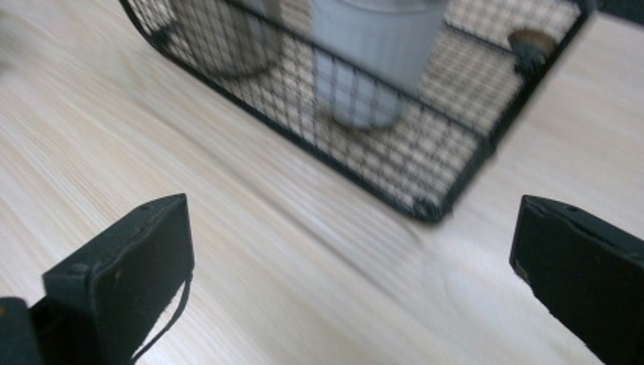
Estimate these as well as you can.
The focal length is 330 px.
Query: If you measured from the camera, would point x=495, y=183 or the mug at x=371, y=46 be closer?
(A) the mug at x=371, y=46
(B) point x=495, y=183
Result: A
